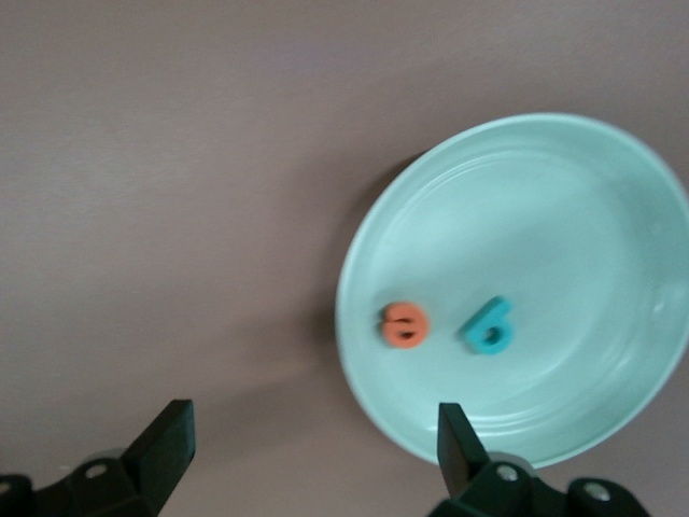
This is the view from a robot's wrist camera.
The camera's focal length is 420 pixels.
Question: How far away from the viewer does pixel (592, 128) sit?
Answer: 0.200 m.

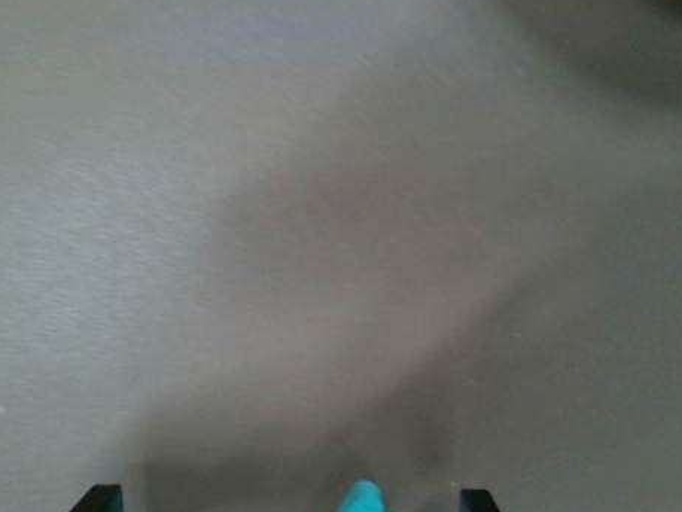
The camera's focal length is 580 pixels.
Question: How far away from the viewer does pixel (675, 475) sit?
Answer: 0.154 m.

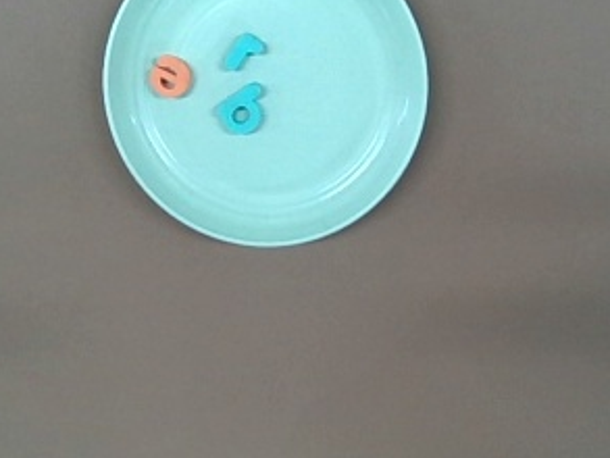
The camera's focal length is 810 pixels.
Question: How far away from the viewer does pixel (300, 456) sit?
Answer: 0.587 m.

